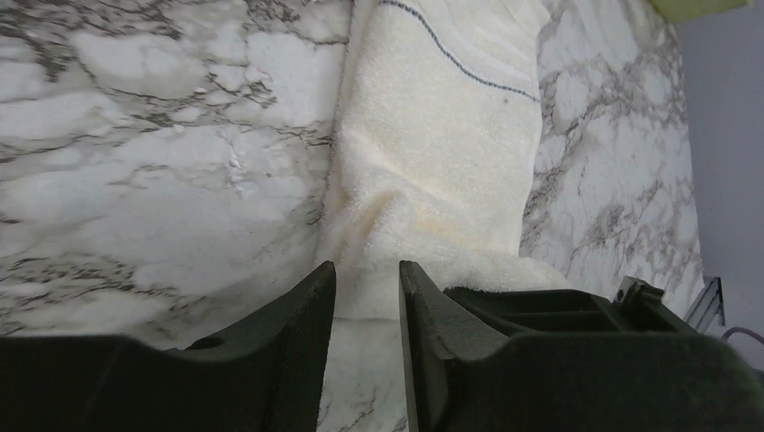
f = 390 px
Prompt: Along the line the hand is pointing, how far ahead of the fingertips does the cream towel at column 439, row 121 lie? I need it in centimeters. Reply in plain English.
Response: The axial distance from the jaws to the cream towel at column 439, row 121 is 9.6 cm.

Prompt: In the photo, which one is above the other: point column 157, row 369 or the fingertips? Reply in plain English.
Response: The fingertips appear above point column 157, row 369 in the photo.

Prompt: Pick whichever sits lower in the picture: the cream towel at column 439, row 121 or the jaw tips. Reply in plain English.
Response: In the picture, the jaw tips appear lower than the cream towel at column 439, row 121.

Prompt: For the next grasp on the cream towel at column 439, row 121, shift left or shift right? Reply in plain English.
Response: The cream towel at column 439, row 121 is positioned to the gripper's right.

